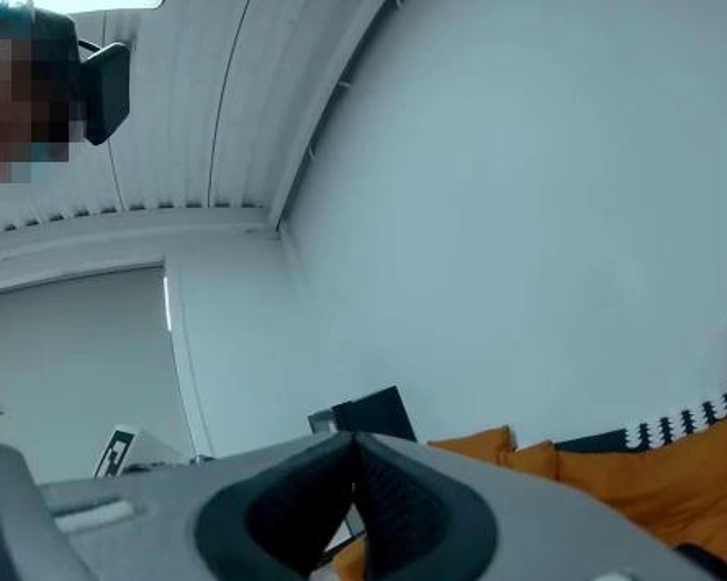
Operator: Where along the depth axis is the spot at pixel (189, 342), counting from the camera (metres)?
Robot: 1.665
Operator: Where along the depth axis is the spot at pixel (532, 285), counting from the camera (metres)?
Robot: 0.840
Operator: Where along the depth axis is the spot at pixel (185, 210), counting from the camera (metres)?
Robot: 2.033
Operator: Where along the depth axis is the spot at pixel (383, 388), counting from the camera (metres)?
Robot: 1.497
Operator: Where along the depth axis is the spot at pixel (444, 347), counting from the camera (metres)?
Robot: 1.155
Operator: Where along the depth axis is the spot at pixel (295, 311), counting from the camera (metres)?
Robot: 2.219
